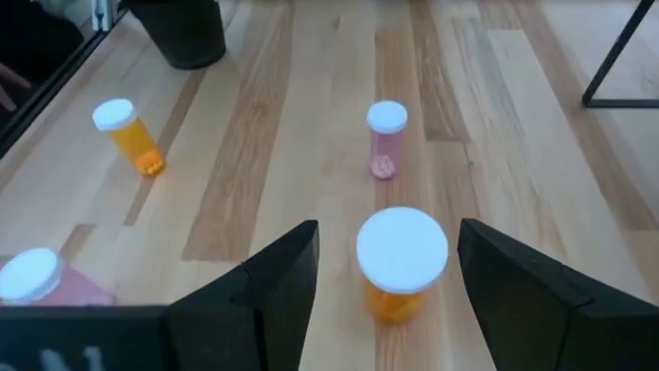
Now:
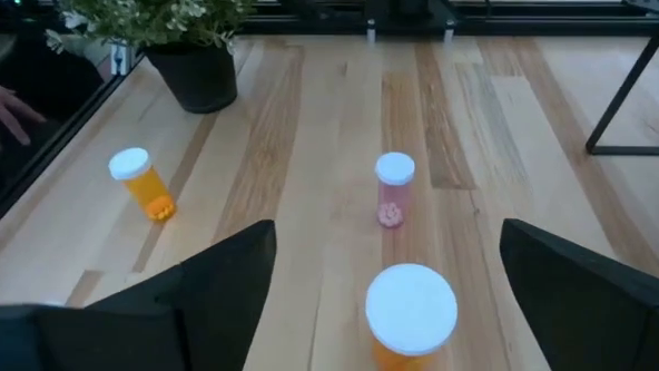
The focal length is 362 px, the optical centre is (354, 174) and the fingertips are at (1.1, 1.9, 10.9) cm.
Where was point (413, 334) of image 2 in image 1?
[404, 274]
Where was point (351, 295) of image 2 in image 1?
[344, 245]
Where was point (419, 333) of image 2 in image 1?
[410, 272]
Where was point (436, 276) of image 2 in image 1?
[428, 219]
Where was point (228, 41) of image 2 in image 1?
out of view
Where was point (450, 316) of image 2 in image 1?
[441, 255]
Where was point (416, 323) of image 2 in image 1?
[407, 263]
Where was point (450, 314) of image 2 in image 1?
[441, 253]
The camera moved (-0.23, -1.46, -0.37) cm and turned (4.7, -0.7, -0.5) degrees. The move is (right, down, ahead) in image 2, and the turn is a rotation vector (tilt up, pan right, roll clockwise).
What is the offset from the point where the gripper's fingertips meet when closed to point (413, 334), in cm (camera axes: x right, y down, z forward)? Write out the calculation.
Same point in image 1: (404, 274)
Lens distortion: small
Without the rotation = (404, 274) rotated by (-4.7, 0.7, 0.5) degrees = (409, 307)
Shift in y = 307 - 334 = -27 px
Pixels from centre = 307 - 174 = 133 px
Depth = (focal length * move down - pixels from centre * move ahead) / shift = (362 * (-1.46) - 133 * (-0.37)) / (-27) = (-528.52 - (-49.21)) / (-27) = -479.31 / (-27) = 17.8 cm
Right of the camera = (x - centre x) * depth / focal length = (413 - 354) * 17.8 / 362 = 2.9 cm
Down from the camera = (y - centre y) * depth / focal length = (334 - 174) * 17.8 / 362 = 7.9 cm
Offset = (right, down, depth) - fingertips = (2.9, 7.9, 17.8) - (1.1, 1.9, 10.9) = (1.8, 6.0, 6.9) cm
If I closed now, would that point be between the fingertips? no
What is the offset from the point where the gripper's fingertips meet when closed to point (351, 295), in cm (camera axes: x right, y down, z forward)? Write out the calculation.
Same point in image 1: (344, 245)
Lens distortion: small
Without the rotation = (344, 245) rotated by (-4.7, 0.7, 0.5) degrees = (348, 276)
Shift in y = 276 - 295 = -19 px
Pixels from centre = 276 - 174 = 102 px
Depth = (focal length * move down - pixels from centre * move ahead) / shift = (362 * (-1.46) - 102 * (-0.37)) / (-19) = (-528.52 - (-37.74)) / (-19) = -490.78 / (-19) = 25.8 cm
Right of the camera = (x - centre x) * depth / focal length = (351 - 354) * 25.8 / 362 = -0.2 cm
Down from the camera = (y - centre y) * depth / focal length = (295 - 174) * 25.8 / 362 = 8.6 cm
Offset = (right, down, depth) - fingertips = (-0.2, 8.6, 25.8) - (1.1, 1.9, 10.9) = (-1.3, 6.7, 14.9) cm
If I closed now, would that point be between the fingertips? no
